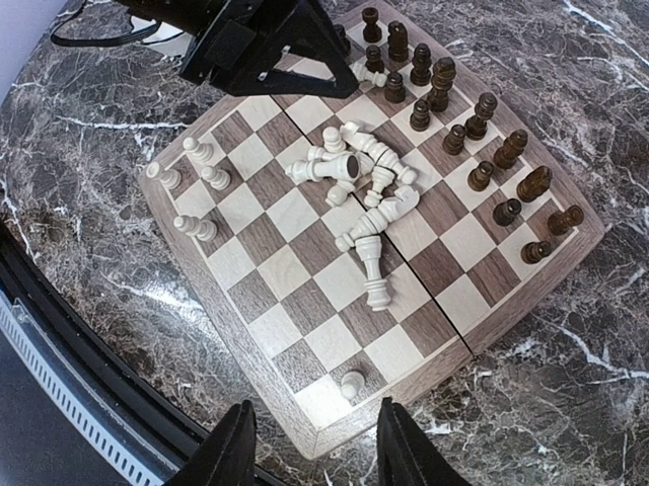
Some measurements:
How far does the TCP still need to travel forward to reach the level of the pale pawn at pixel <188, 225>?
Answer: about 15.1 cm
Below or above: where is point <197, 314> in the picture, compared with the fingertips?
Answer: above
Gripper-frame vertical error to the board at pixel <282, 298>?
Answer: 5.4 cm down
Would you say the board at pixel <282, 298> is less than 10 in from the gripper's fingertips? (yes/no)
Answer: yes
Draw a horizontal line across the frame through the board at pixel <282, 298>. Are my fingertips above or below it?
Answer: below
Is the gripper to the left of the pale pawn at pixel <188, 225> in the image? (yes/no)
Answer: no
